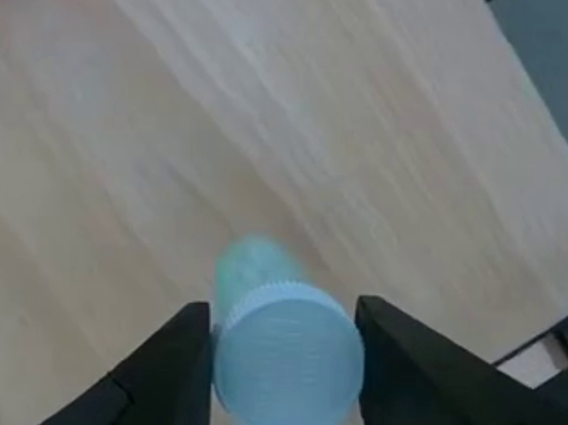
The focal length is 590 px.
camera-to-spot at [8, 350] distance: 16.0 centimetres
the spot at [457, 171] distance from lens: 17.0 centimetres
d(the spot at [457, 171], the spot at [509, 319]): 4.6 centimetres
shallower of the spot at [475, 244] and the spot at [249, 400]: the spot at [249, 400]
